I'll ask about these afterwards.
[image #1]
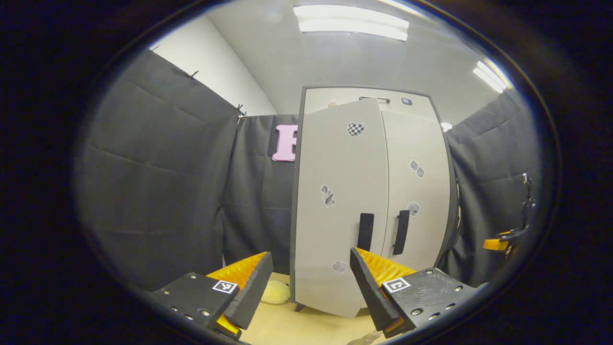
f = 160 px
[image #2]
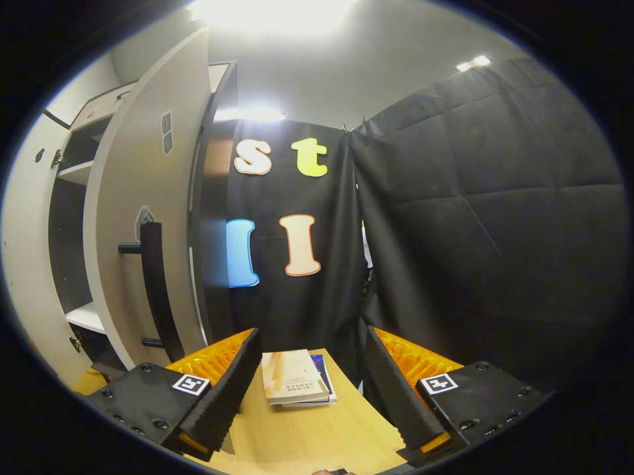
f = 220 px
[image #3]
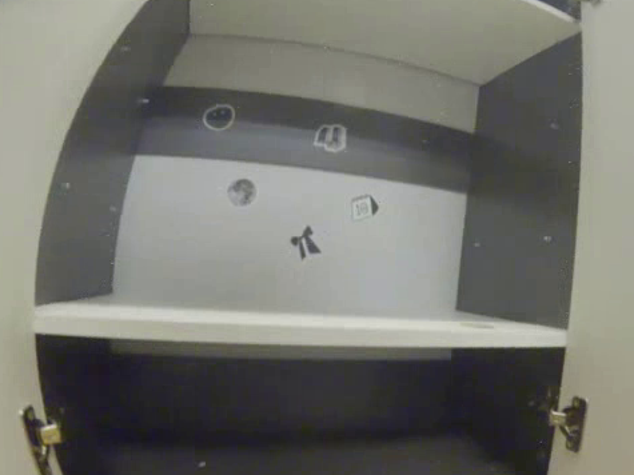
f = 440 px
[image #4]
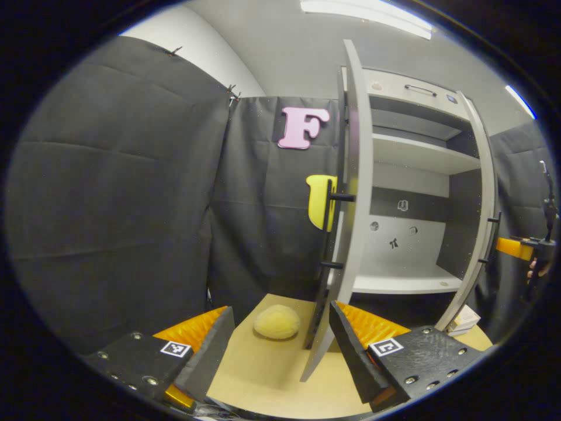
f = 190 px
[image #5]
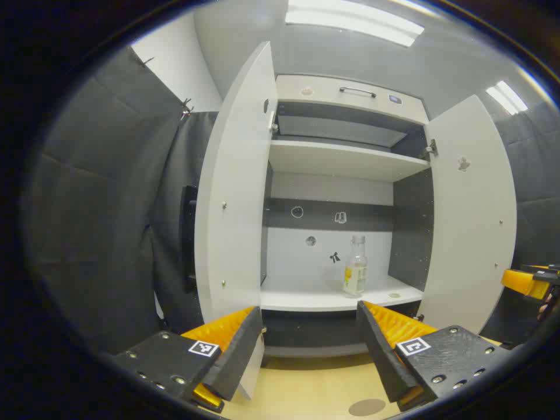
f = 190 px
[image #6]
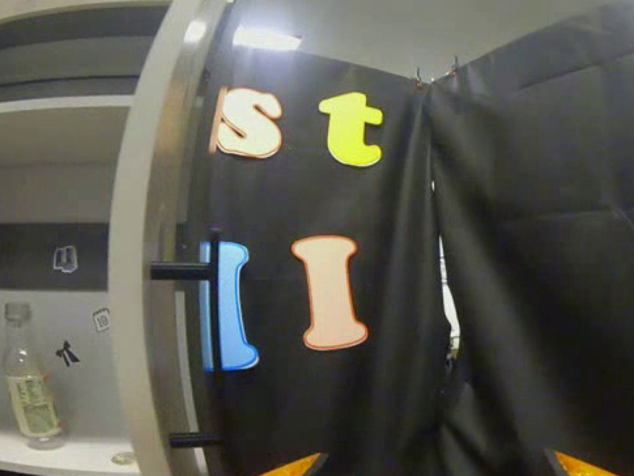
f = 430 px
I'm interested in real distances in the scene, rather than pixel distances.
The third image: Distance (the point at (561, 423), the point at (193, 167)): 58 centimetres.
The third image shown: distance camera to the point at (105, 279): 50 centimetres.
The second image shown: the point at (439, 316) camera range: 61 centimetres.
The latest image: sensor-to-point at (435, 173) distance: 122 centimetres.
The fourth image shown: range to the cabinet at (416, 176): 61 centimetres.
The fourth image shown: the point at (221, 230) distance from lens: 107 centimetres.
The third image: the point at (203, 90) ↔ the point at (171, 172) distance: 15 centimetres.
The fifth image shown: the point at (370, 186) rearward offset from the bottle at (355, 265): 23 centimetres.
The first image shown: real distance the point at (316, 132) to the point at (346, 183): 16 centimetres.
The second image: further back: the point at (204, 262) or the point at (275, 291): The point at (275, 291).
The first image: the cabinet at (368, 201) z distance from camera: 29 centimetres.
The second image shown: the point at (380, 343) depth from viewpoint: 11 centimetres.
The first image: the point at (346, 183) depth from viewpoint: 31 centimetres.
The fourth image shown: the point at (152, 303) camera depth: 60 centimetres.
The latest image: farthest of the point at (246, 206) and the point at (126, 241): The point at (246, 206).
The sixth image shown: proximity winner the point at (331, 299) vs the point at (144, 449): The point at (144, 449).
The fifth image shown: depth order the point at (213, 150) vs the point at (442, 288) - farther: The point at (442, 288).
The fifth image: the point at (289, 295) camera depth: 49 centimetres.
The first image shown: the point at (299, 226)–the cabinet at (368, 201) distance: 16 centimetres.
